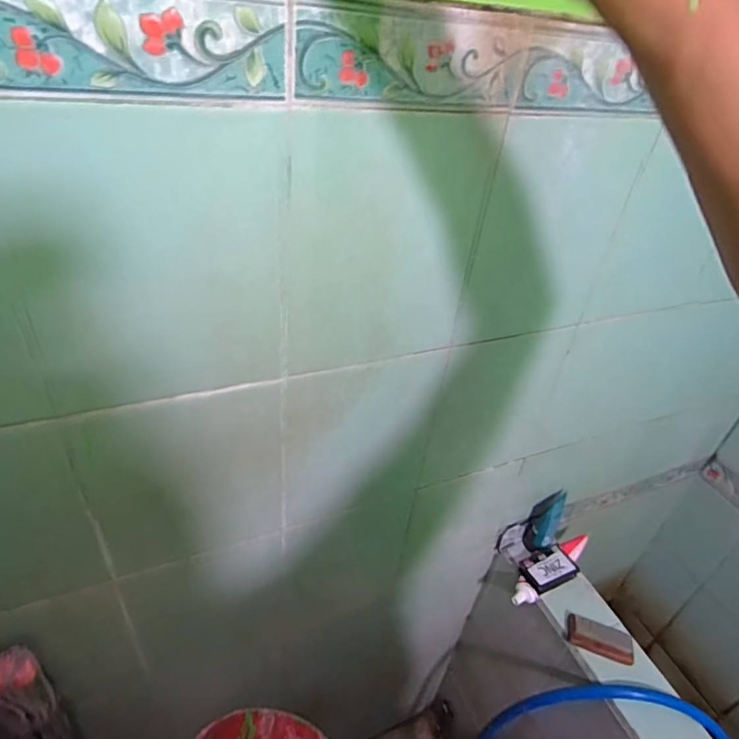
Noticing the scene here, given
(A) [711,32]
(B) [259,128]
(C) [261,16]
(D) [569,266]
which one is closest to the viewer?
(A) [711,32]

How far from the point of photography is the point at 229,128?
1.207 feet

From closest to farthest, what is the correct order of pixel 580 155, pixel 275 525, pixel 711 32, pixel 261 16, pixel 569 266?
pixel 711 32 < pixel 261 16 < pixel 580 155 < pixel 569 266 < pixel 275 525

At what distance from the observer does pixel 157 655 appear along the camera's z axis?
31.19 inches

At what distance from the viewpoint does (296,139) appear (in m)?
0.391

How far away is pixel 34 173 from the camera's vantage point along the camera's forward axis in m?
0.335

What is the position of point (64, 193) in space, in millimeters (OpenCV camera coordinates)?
(-209, -121, 350)

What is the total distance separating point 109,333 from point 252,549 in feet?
1.239

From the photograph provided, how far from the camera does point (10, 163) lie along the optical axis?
32.7cm

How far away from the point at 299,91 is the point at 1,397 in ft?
1.111

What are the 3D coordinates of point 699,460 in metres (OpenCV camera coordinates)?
(0.768, 0.211, 1.187)

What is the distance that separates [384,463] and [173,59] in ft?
1.680

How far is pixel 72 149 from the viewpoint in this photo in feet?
1.104

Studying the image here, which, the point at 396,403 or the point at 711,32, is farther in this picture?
the point at 396,403

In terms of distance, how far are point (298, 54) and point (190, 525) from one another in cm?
50.2

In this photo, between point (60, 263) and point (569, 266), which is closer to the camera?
point (60, 263)

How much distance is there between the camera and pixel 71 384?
434mm

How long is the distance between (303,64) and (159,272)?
192 millimetres

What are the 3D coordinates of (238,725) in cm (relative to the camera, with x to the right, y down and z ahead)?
(-18.0, 48.7, 69.7)

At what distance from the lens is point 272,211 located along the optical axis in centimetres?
41.7

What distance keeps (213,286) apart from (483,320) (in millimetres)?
307

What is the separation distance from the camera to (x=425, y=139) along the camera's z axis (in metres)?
0.435

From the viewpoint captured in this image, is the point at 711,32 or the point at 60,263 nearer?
the point at 711,32
